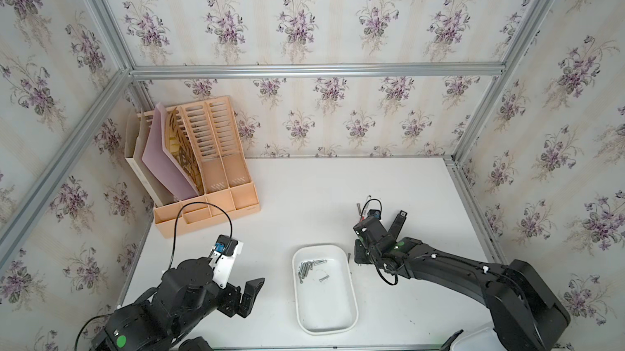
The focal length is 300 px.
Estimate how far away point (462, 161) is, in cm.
126.0
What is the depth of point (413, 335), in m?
0.82
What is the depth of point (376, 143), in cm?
123.0
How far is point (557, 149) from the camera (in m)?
0.83
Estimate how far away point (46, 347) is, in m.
0.67
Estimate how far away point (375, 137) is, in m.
1.21
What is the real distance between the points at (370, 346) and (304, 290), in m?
0.23
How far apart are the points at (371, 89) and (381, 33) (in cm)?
18.8
